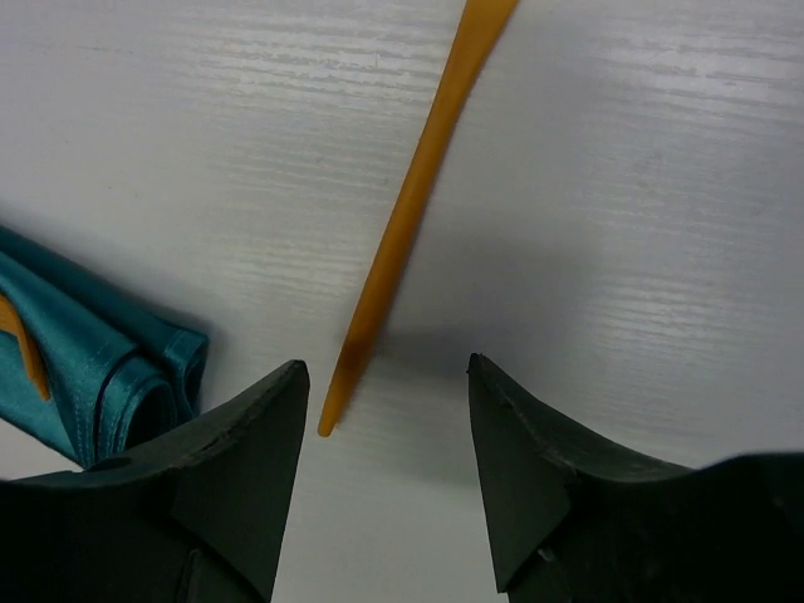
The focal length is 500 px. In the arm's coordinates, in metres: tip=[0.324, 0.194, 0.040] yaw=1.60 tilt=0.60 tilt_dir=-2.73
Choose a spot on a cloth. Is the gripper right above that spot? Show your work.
Cloth: pixel (123, 367)
Going straight down, the gripper lands at: (397, 353)
Offset right in the picture ≈ -0.078 m
Offset up in the picture ≈ 0.001 m
Picture right, in the arm's axes = (cos(yaw), sin(yaw)) = (cos(1.60), sin(1.60)) = (-0.029, 1.000)
Picture up, in the arm's axes = (-sin(yaw), cos(yaw)) = (-1.000, -0.029)
Move = offset right × picture right + offset up × picture up = -0.078 × (-0.029, 1.000) + 0.001 × (-1.000, -0.029) = (0.001, -0.078) m
New position = tip + move = (0.324, 0.194) + (0.001, -0.078) = (0.325, 0.116) m
Length of the move = √(0.001² + (-0.078)²) = 0.078 m
Lined up (within 0.02 m)? 0.078 ≥ 0.02, so no
